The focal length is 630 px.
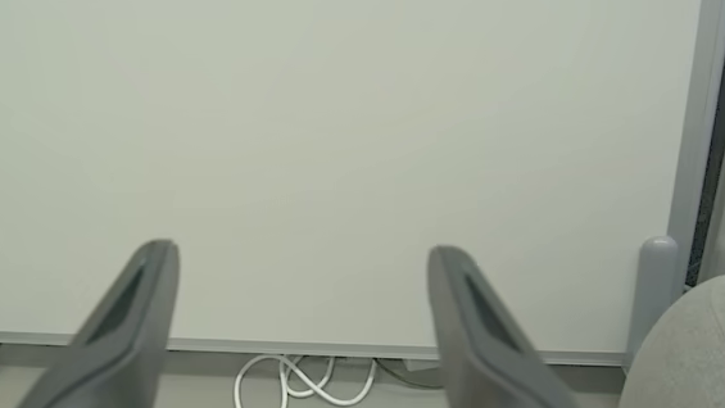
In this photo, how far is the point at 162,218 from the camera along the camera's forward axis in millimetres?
808

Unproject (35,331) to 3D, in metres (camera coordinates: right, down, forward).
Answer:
(-0.503, 0.195, 0.915)

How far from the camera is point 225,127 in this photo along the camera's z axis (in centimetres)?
75.0

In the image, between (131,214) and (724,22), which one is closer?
(724,22)

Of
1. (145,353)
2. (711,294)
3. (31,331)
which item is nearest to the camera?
(145,353)

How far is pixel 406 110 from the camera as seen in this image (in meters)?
0.719

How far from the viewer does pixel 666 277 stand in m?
0.766

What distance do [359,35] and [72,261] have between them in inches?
20.02

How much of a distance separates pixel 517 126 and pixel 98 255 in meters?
0.573

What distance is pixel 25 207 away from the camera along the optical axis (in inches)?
32.49

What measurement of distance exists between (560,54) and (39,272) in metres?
0.743

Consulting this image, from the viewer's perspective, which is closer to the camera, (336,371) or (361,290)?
(361,290)

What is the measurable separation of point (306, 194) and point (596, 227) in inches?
13.48

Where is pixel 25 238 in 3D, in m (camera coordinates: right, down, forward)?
(-0.478, 0.048, 0.847)

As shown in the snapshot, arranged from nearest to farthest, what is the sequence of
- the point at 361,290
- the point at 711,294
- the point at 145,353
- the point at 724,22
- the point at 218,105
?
the point at 145,353
the point at 711,294
the point at 724,22
the point at 218,105
the point at 361,290

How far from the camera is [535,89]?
2.284ft

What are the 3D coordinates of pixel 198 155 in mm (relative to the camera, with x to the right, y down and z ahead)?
(-205, -59, 768)

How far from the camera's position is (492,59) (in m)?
0.688

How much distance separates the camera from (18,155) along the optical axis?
79.5 cm

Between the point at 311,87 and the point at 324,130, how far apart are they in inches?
2.01

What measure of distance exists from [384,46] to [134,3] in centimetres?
28.6

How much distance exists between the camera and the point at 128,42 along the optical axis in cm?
71.9
